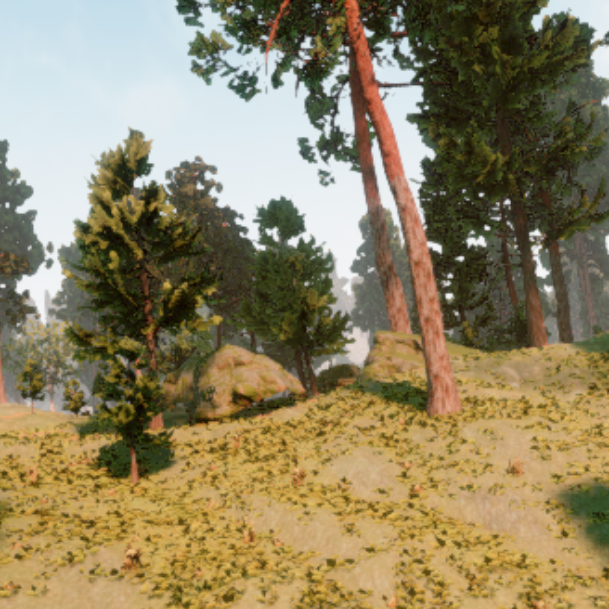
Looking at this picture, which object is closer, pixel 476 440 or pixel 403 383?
pixel 476 440

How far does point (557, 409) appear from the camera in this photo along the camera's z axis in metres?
29.5

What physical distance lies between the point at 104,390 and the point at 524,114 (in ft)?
160

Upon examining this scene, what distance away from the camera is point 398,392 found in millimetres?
33736

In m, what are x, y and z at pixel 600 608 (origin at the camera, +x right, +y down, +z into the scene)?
(8.68, 8.92, 16.42)

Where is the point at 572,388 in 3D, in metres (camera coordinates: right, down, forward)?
(14.42, 4.66, 31.27)

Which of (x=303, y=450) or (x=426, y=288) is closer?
(x=303, y=450)

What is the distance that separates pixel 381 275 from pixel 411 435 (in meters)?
22.1

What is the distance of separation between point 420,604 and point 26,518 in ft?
45.1

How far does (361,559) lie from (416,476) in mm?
6278

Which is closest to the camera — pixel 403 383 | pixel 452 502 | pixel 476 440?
pixel 452 502

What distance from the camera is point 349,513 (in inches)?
804

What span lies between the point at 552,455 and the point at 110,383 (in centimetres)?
1906

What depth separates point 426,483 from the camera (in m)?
23.0

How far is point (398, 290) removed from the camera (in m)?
47.1

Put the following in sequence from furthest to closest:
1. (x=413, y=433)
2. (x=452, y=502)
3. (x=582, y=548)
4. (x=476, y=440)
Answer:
1. (x=413, y=433)
2. (x=476, y=440)
3. (x=452, y=502)
4. (x=582, y=548)

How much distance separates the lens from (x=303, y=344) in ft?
146

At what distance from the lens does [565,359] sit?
34.4 meters

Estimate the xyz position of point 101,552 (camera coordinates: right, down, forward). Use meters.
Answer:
(-6.48, 7.99, 18.44)

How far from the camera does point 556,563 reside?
18543 millimetres

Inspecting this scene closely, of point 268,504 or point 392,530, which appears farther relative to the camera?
point 268,504

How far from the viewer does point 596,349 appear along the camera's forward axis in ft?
120

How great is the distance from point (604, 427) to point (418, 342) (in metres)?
18.2
